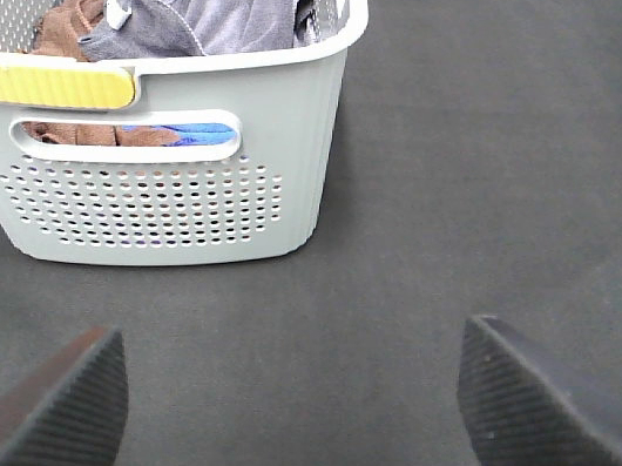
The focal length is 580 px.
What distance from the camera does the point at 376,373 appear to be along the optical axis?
393 mm

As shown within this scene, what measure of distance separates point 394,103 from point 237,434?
34.6 centimetres

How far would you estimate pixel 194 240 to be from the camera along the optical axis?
0.41m

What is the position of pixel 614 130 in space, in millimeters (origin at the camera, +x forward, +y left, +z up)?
(558, -285, 96)

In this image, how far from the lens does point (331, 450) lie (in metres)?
0.36

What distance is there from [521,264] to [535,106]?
19.8cm

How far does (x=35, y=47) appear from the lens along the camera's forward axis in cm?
50.5

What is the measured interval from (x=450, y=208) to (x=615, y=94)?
0.810ft

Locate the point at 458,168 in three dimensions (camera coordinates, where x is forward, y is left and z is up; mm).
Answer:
(515, -130, 57)

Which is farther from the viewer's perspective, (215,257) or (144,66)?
(215,257)

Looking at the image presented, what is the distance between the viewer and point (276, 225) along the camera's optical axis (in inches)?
16.21

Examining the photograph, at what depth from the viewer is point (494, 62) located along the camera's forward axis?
0.61m

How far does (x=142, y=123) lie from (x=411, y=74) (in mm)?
364

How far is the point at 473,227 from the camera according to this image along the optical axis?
475mm

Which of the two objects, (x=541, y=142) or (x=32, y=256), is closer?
(x=32, y=256)

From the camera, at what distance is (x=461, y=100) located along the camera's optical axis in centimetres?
57.4

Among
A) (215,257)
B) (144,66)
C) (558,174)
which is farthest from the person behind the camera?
(558,174)

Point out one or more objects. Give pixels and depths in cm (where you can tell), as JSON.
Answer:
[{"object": "blue cloth", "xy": [182, 130]}, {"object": "grey perforated basket", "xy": [174, 188], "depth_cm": 35.8}, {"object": "brown cloth", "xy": [67, 20], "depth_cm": 50.0}, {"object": "towel", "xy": [209, 7], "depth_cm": 51.3}]
